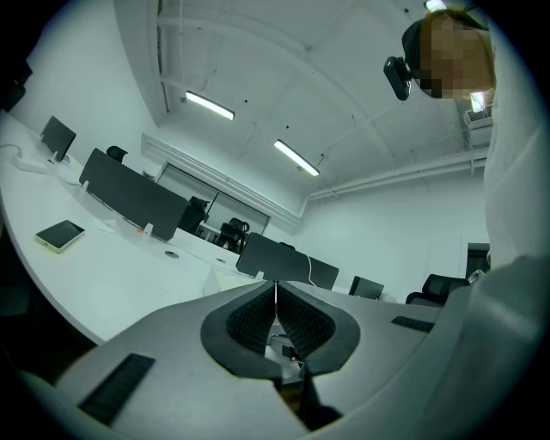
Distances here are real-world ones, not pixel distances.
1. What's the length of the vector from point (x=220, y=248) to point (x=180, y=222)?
2.8 feet.
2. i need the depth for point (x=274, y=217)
13.2 feet.
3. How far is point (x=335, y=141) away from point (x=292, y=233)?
9.5 feet.
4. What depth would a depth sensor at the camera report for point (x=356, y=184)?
8.3 feet.
